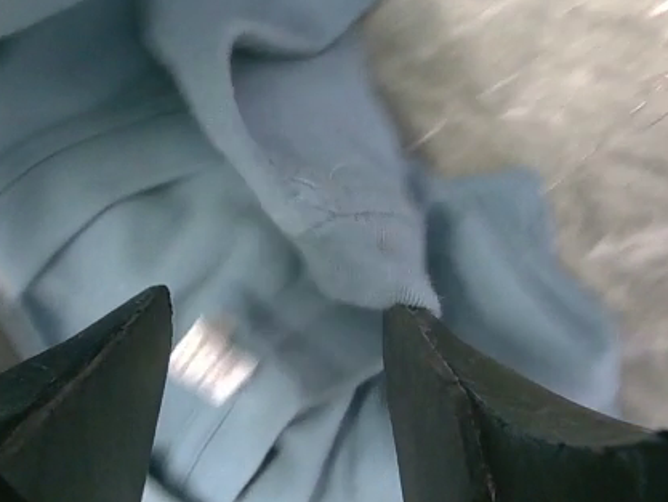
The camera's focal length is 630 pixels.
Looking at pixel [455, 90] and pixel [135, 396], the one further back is pixel [455, 90].
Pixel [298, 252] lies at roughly 166 millimetres from the camera.
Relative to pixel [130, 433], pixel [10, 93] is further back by 48 millimetres.
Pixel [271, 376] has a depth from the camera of 173 millimetres.
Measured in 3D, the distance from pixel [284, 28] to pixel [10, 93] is 75 millimetres.
